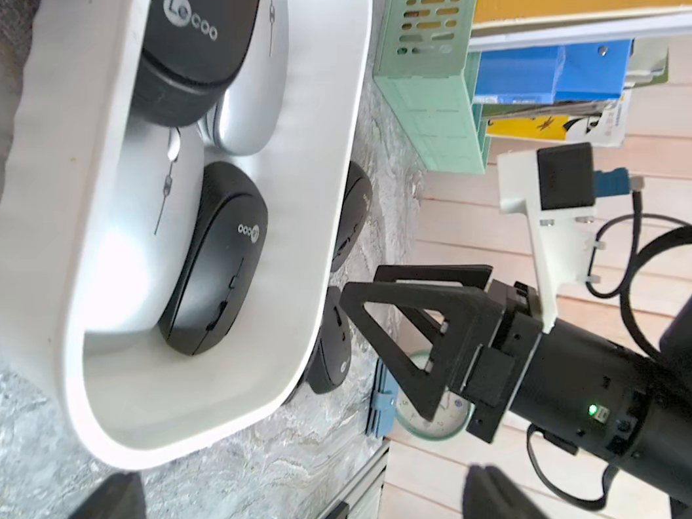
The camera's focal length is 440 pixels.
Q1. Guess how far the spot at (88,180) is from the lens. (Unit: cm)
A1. about 10.4 cm

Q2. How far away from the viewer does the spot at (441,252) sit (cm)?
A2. about 75.6 cm

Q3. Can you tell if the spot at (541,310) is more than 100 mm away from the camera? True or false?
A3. true

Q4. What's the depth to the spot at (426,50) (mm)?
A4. about 419 mm

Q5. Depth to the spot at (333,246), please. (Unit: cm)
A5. about 24.8 cm

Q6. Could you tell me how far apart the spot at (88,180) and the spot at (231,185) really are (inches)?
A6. about 4.4 in

